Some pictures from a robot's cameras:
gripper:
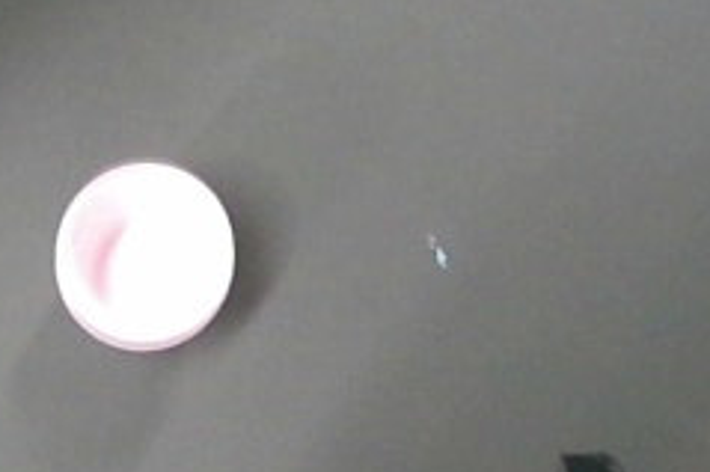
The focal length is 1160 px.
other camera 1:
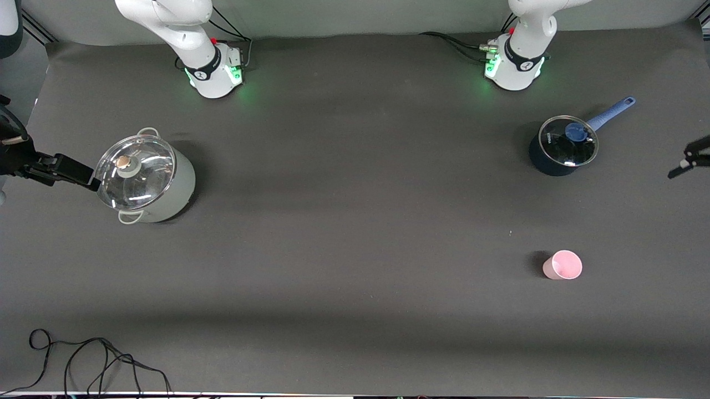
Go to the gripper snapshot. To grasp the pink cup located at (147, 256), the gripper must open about 8 centimeters.
